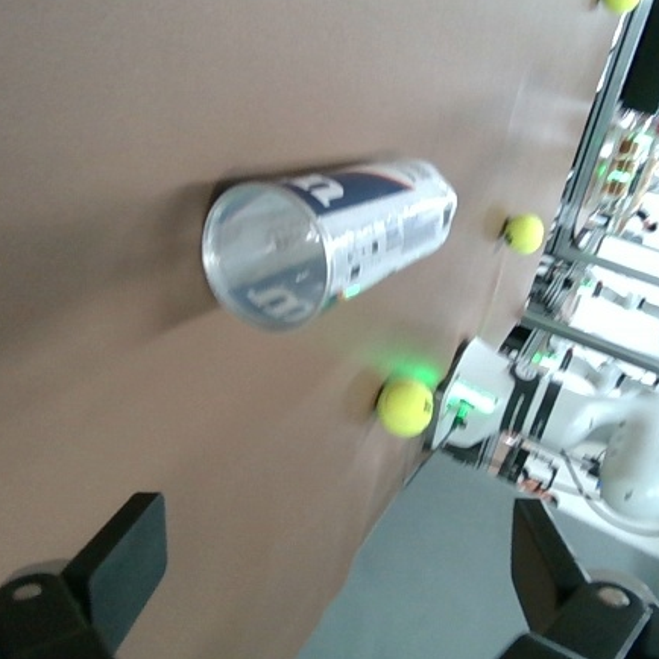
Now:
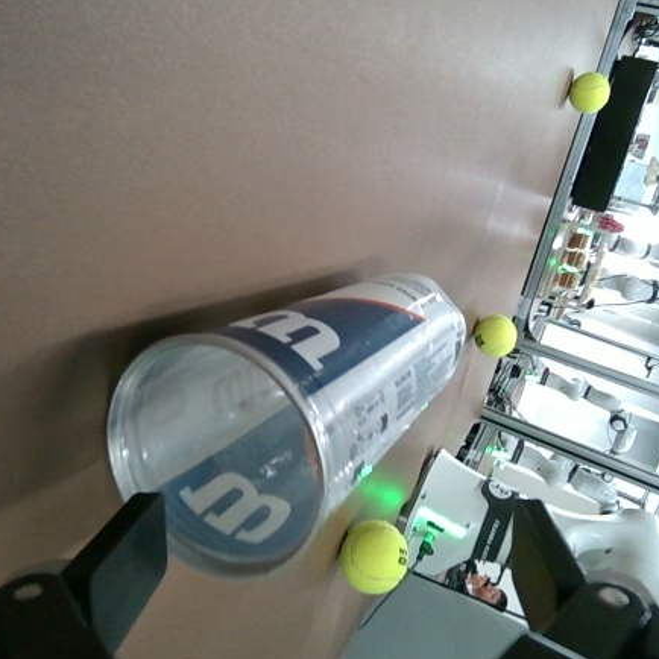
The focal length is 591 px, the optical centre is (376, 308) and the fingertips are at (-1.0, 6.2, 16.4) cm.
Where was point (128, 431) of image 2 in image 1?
[214, 249]
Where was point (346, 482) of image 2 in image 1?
[345, 279]
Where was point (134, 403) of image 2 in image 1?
[217, 231]
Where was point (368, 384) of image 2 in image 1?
[365, 226]
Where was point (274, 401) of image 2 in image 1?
[305, 242]
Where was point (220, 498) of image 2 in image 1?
[274, 301]
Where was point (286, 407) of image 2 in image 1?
[312, 245]
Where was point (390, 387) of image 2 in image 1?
[381, 227]
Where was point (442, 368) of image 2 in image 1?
[430, 227]
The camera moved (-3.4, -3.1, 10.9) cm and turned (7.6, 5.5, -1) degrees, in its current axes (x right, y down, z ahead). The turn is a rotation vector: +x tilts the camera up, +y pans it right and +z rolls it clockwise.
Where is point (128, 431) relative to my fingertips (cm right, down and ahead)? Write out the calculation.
Match in image 1: (214, 249)
Lens distortion: small
With the camera's turn undone = (214, 249) rotated by (-7.6, -5.5, 1) degrees = (152, 324)
Disparity in y = 324 - 431 = -107 px
Pixels from centre = 324 - 308 = 16 px
Depth = (focal length * move down - pixels from centre * move ahead) / disparity = (591 * (-3.1) - 16 * 10.9) / (-107) = (-1832.1 - 174.4) / (-107) = -2006.5 / (-107) = 18.8 cm
Right of the camera = (x - centre x) * depth / focal length = (128 - 376) * 18.8 / 591 = -7.9 cm
Down from the camera = (y - centre y) * depth / focal length = (431 - 308) * 18.8 / 591 = 3.9 cm
From the fingertips = (right, down, depth) - fingertips = (-7.9, 3.9, 18.8) - (-1.0, 6.2, 16.4) = (-6.9, -2.3, 2.4) cm
Is that point where the fingertips would close? no
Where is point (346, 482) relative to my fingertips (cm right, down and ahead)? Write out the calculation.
Match in image 1: (345, 279)
Lens distortion: small
With the camera's turn undone = (345, 279) rotated by (-7.6, -5.5, 1) degrees = (287, 357)
Disparity in y = 357 - 482 = -125 px
Pixels from centre = 357 - 308 = 49 px
Depth = (focal length * move down - pixels from centre * move ahead) / disparity = (591 * (-3.1) - 49 * 10.9) / (-125) = (-1832.1 - 534.1) / (-125) = -2366.2 / (-125) = 18.9 cm
Right of the camera = (x - centre x) * depth / focal length = (346 - 376) * 18.9 / 591 = -1.0 cm
Down from the camera = (y - centre y) * depth / focal length = (482 - 308) * 18.9 / 591 = 5.6 cm
From the fingertips = (right, down, depth) - fingertips = (-1.0, 5.6, 18.9) - (-1.0, 6.2, 16.4) = (0.0, -0.6, 2.5) cm
Is that point where the fingertips would close? no
